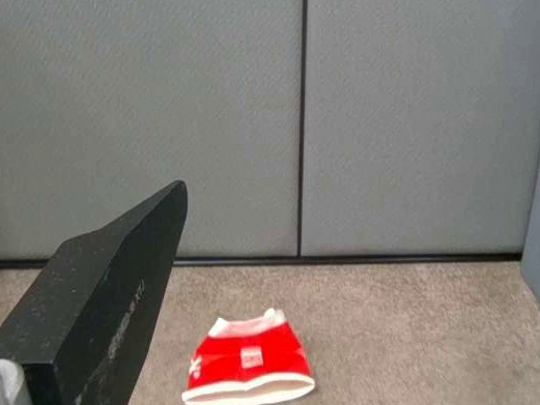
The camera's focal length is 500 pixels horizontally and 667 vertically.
Prompt: If I'm looking through this camera, how far away is pixel (336, 155)?
Response: about 859 mm

Prompt: What's the depth of pixel (106, 194) in this frame?
Response: about 895 mm

Prompt: Which is nearest the camera out of pixel (1, 266) and pixel (516, 348)?
Response: pixel (516, 348)

Prompt: For this image, is the camera closer to pixel (518, 376) or not, when compared with pixel (494, 275)? (Y/N)
Response: Y

Prompt: Let me know the depth of pixel (444, 87).
Response: about 801 mm

